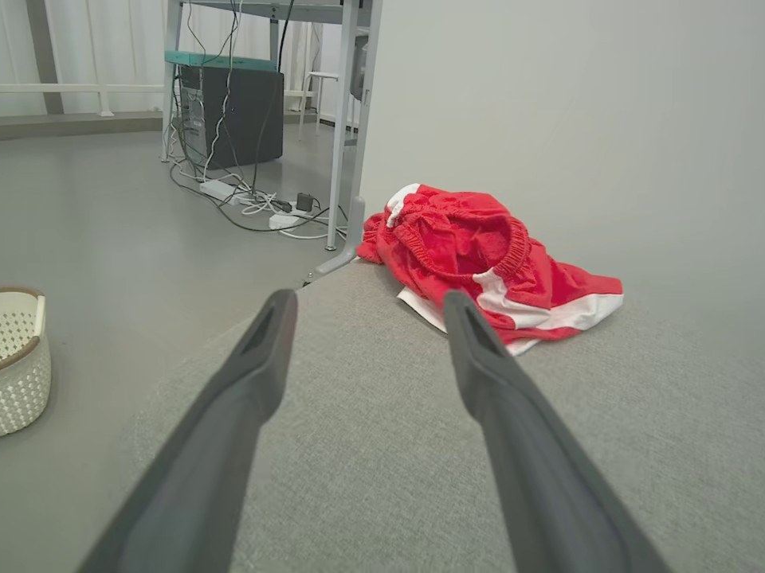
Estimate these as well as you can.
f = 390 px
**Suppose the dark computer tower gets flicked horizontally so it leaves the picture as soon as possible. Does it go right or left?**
Left.

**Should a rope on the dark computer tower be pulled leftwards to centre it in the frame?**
No.

